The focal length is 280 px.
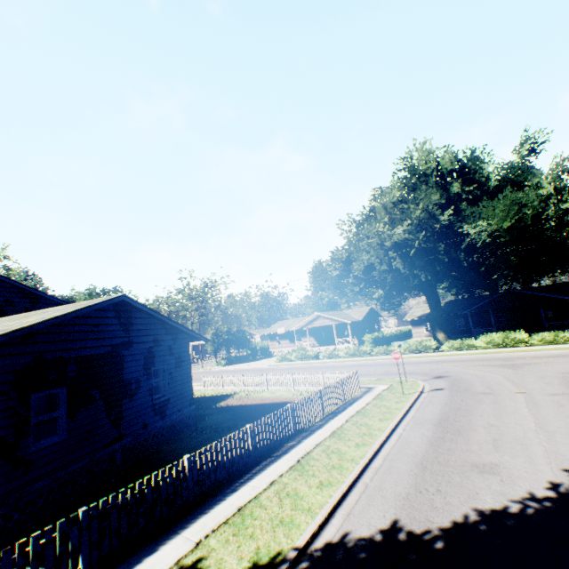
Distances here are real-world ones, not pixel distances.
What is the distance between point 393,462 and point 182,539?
19.7 feet

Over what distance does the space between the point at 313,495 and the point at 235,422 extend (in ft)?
27.9

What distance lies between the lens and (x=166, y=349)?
46.9 feet

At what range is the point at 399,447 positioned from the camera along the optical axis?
9531 mm

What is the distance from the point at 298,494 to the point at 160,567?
3333mm

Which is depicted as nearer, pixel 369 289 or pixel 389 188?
pixel 369 289

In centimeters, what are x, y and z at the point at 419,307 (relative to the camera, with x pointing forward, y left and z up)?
(5209, -2466, -415)

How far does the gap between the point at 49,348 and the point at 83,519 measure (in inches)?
215

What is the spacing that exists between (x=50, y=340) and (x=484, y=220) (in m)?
34.8

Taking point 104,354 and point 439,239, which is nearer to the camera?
point 104,354

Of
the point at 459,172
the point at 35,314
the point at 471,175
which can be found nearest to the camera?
the point at 35,314

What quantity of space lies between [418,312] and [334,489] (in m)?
47.6

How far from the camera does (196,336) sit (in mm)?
16078

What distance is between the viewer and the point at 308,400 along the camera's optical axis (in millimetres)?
13023

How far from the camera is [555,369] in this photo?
16656mm

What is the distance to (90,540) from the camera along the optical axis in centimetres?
685

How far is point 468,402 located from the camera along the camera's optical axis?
1305 cm

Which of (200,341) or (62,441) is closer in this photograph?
(62,441)

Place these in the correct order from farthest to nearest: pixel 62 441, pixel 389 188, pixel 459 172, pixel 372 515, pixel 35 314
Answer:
1. pixel 389 188
2. pixel 459 172
3. pixel 35 314
4. pixel 62 441
5. pixel 372 515

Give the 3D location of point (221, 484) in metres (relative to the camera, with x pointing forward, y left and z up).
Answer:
(8.65, 1.91, -6.07)

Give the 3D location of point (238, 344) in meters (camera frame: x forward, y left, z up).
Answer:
(51.78, 8.33, -10.92)

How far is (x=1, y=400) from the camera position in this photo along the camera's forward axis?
7.69 meters

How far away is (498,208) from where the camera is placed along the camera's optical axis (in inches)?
970
